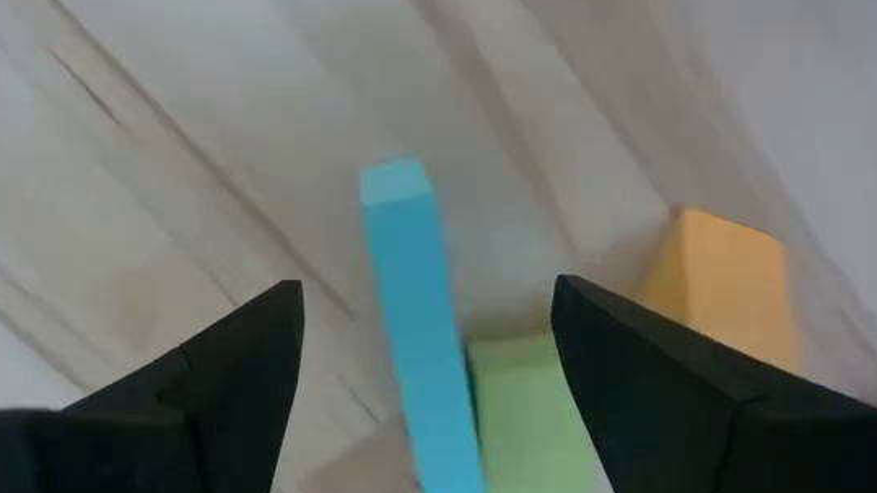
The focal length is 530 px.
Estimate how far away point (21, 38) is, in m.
0.117
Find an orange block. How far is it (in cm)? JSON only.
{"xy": [715, 287], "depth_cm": 13.3}
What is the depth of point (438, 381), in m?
0.129
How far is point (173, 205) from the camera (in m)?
0.130
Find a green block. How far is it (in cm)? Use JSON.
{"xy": [537, 446], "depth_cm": 14.9}
